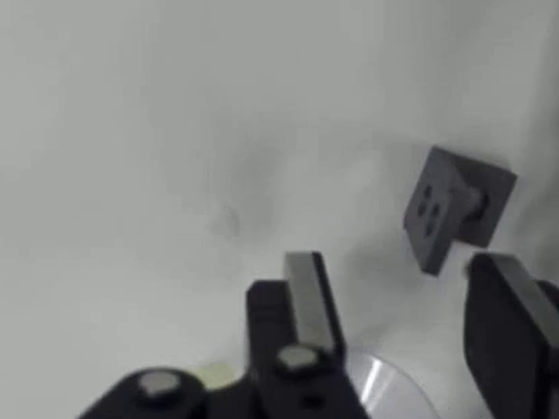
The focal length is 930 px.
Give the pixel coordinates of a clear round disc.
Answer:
[405, 403]

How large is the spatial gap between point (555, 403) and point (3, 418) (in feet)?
0.388

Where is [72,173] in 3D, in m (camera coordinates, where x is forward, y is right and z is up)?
(0.177, -0.040, 0.007)

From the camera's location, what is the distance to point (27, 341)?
7.45 inches

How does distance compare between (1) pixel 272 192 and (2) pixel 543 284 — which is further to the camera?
(1) pixel 272 192

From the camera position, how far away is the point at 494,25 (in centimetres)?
16.8

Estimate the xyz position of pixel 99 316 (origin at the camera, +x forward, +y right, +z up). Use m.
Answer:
(0.187, -0.037, -0.022)

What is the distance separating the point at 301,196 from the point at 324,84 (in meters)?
0.022

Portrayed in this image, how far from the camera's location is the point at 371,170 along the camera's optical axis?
0.177 metres

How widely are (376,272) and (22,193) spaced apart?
0.071 m

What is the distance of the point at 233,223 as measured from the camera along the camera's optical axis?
0.181 m

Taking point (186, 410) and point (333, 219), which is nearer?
point (186, 410)

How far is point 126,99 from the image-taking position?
17.2 cm

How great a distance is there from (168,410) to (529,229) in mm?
94

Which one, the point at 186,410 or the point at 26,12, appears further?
the point at 26,12

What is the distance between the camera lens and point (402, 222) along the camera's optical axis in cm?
18.0

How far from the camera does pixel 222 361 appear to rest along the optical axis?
0.191 meters

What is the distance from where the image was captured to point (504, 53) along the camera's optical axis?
0.170 meters
